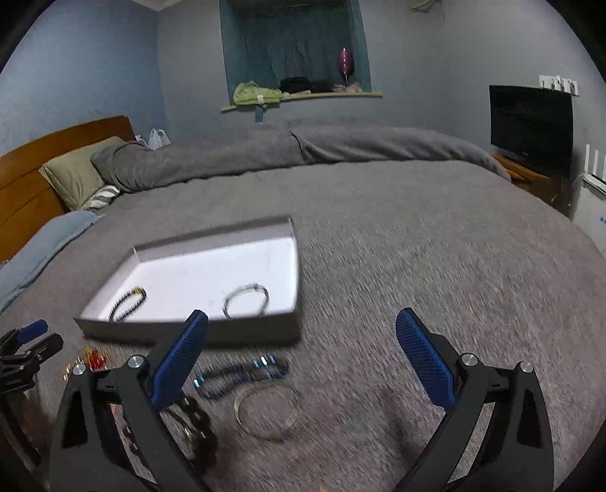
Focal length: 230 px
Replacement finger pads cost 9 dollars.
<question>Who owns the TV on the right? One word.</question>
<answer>Unknown</answer>
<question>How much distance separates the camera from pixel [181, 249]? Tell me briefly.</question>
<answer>Roughly 34.6 centimeters.</answer>
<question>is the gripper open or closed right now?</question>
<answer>Open</answer>
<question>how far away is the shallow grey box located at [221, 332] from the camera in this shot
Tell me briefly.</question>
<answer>17.6 centimeters.</answer>
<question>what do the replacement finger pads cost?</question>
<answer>9 dollars</answer>
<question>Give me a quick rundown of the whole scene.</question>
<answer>A bedroom seen from a gripper camera, with a large bed under a grey cover. A shallow box with a white interior sits on the bed, with bracelets and bangles in and around it. Pillows and a wooden headboard are on the left, a dark TV is on the right, and a curtained window with a ledge is at the back.</answer>
